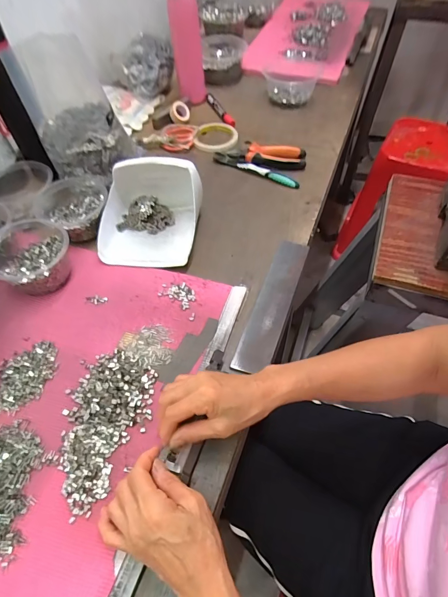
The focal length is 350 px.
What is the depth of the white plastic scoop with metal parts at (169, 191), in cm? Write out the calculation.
Edges: (151, 156), (151, 268)
Actual span ~ 17.9 cm
Span in the image = 268 - 156 = 112 px
Distance = focal length * actual span / span in the image = 350 * 17.9 / 112 = 55.9 cm
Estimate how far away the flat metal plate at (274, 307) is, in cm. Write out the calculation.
Edges: (297, 243), (246, 373)
Actual span ~ 20.4 cm
Span in the image = sqrt((297 - 246)**2 + (373 - 243)**2) = 140 px
Distance = focal length * actual span / span in the image = 350 * 20.4 / 140 = 51.0 cm
